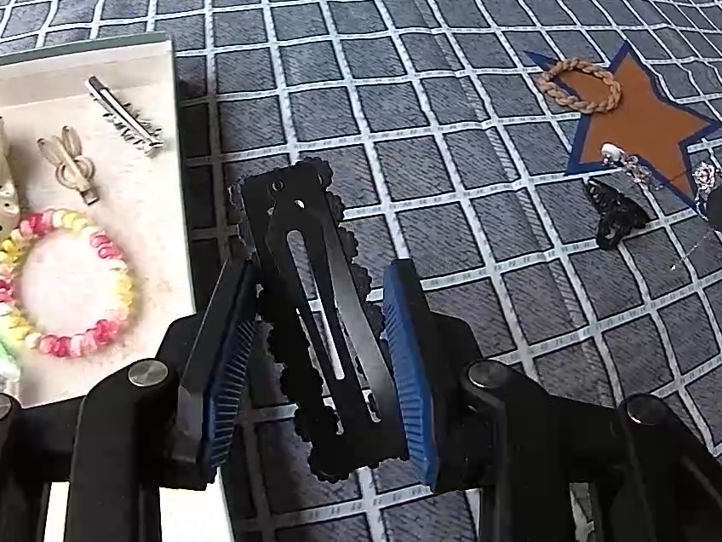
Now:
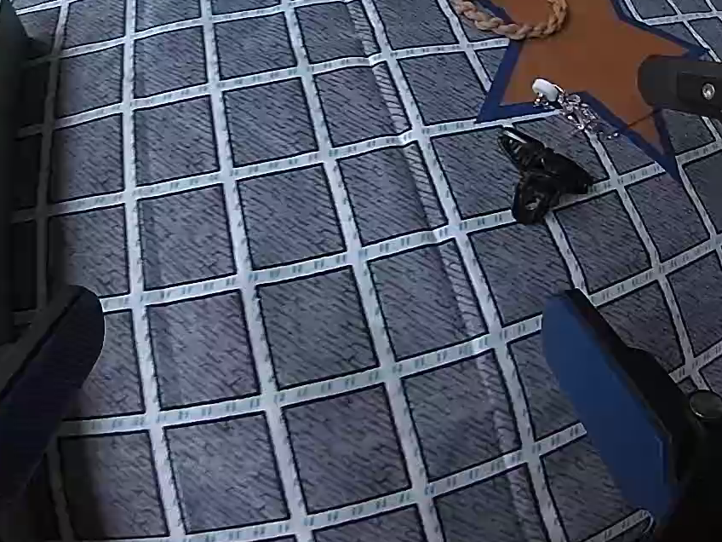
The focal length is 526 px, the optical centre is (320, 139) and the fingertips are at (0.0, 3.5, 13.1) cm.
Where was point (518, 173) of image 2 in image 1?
[597, 212]
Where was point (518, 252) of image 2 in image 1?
[602, 269]
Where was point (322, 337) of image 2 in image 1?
[475, 329]
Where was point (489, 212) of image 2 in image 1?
[581, 240]
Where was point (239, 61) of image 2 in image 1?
[383, 118]
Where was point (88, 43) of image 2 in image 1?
[243, 91]
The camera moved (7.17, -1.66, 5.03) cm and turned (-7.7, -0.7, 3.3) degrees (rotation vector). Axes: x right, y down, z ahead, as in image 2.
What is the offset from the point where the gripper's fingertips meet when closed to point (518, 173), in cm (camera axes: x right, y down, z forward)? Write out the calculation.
In image 1: (597, 212)
Lens distortion: too large to triangulate
Depth ~ 20.2 cm
Right of the camera ~ 8.0 cm
Down from the camera ~ 1.3 cm
Offset = (right, down, depth) - fingertips = (8.0, 1.3, 20.2) - (0.0, 3.5, 13.1) = (8.0, -2.2, 7.1) cm
Between the fingers? no
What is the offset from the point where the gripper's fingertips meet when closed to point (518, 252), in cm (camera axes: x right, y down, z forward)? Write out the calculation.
In image 1: (602, 269)
Lens distortion: too large to triangulate
Depth ~ 18.1 cm
Right of the camera ~ 7.3 cm
Down from the camera ~ 4.1 cm
Offset = (right, down, depth) - fingertips = (7.3, 4.1, 18.1) - (0.0, 3.5, 13.1) = (7.3, 0.6, 5.0) cm
Between the fingers? no
